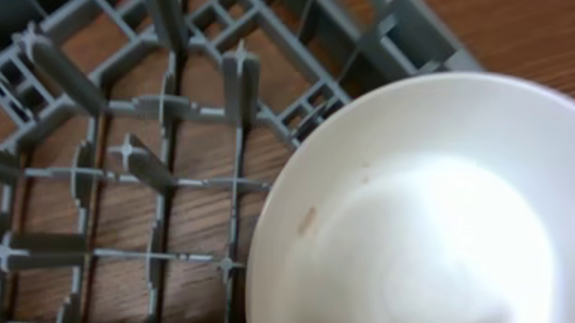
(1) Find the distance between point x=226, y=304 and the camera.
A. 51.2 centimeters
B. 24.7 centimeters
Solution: B. 24.7 centimeters
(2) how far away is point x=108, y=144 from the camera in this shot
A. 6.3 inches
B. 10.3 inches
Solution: B. 10.3 inches
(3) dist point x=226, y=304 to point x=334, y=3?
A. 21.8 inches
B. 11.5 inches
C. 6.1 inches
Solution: C. 6.1 inches
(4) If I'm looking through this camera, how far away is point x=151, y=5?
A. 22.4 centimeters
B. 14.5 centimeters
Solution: A. 22.4 centimeters
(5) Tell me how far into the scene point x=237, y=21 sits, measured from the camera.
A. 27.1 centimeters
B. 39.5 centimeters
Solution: A. 27.1 centimeters
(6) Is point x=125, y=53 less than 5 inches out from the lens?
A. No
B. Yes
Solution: A. No
